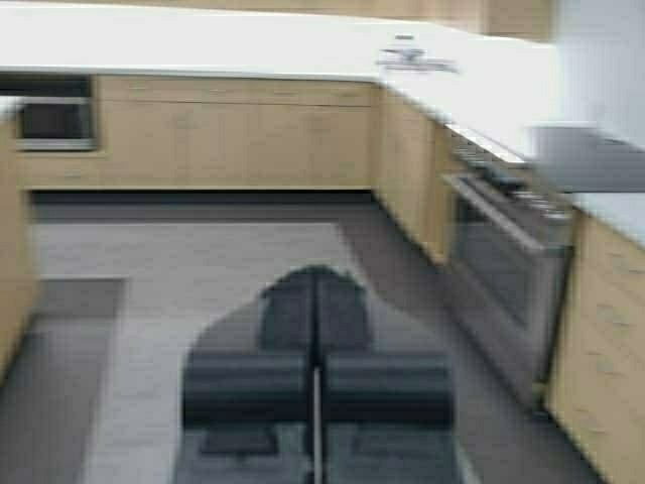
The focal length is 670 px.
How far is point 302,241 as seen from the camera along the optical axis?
3.44m

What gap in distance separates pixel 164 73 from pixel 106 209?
81.2cm

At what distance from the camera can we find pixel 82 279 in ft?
9.58

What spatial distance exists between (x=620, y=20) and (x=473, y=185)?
898 millimetres

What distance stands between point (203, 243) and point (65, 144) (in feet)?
3.29

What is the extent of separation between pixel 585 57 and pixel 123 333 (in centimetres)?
220.2

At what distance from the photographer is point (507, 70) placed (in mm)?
3494

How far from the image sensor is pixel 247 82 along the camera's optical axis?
11.933 feet

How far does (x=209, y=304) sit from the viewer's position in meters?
2.79

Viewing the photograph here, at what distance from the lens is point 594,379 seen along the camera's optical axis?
6.047ft

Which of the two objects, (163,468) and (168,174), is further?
(168,174)

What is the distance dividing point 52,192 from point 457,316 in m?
2.49

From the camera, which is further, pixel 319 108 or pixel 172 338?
pixel 319 108

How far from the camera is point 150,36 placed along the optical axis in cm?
372.6

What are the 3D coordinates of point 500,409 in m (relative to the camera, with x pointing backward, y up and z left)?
(-2.191, -0.497, -0.565)

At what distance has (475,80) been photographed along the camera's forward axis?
3.81 meters

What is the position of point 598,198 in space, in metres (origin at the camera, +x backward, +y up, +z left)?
(-1.840, 0.165, -0.742)

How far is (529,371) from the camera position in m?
2.11

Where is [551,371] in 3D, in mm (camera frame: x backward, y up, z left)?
(-2062, -349, -690)

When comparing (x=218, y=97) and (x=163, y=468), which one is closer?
(x=163, y=468)

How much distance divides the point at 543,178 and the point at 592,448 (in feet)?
2.60
